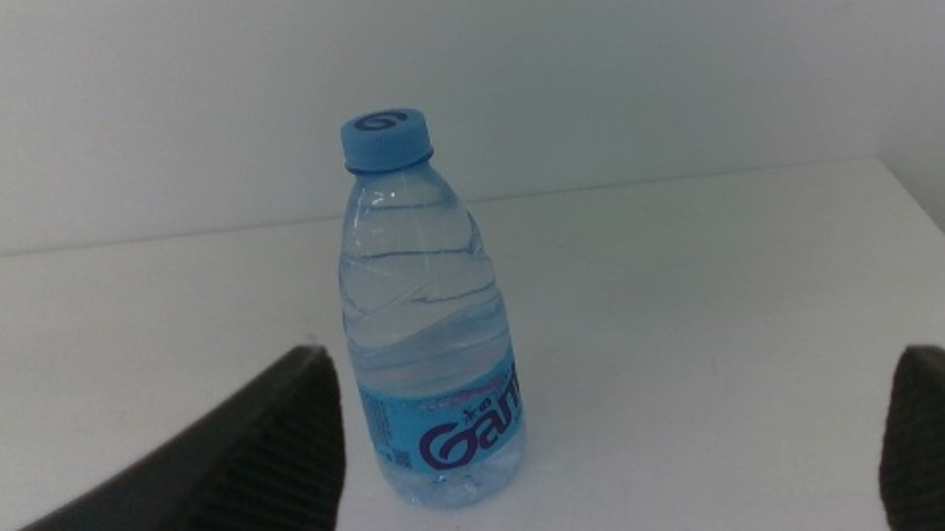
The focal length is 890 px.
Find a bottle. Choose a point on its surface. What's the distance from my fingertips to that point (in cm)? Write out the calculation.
Where the fingertips would meet: at (609, 420), depth ≈ 11.9 cm
Bottle: at (422, 304), depth ≈ 34.4 cm
Forward = object depth − fingertip depth = 34.4 − 11.9 = 22.5 cm
Right of the fingertips ≈ -5.8 cm
Down from the fingertips ≈ 1.6 cm
Total distance = √(forward² + right² + down²) = √(22.5² + (-5.8)² + 1.6²) = 23.3 cm
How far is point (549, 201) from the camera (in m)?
0.659
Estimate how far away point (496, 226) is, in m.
0.629
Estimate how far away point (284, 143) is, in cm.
65.1
